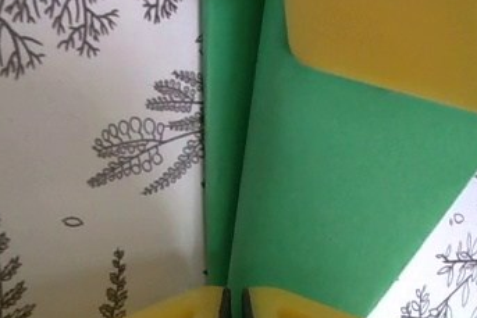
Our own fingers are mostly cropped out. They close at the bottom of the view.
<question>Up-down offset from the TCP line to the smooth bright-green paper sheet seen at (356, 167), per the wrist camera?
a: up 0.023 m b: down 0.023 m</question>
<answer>a</answer>
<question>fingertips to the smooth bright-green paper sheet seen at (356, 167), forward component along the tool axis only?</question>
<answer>0.010 m</answer>
